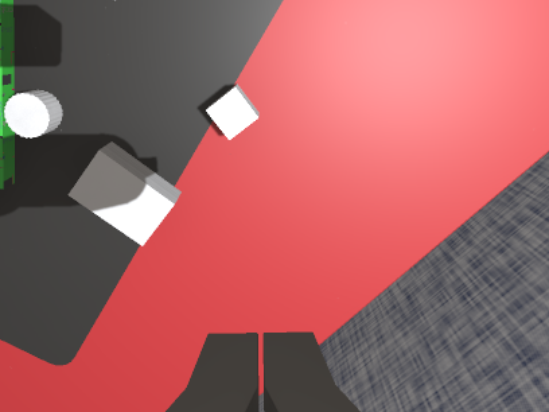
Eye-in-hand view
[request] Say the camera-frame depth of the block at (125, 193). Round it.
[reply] The camera is 0.37 m from the block at (125, 193).
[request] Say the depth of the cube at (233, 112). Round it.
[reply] The camera is 0.36 m from the cube at (233, 112).
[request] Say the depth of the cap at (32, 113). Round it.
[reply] The camera is 0.36 m from the cap at (32, 113).
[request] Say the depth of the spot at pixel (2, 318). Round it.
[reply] The camera is 0.43 m from the spot at pixel (2, 318).
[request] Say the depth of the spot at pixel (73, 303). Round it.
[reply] The camera is 0.43 m from the spot at pixel (73, 303).
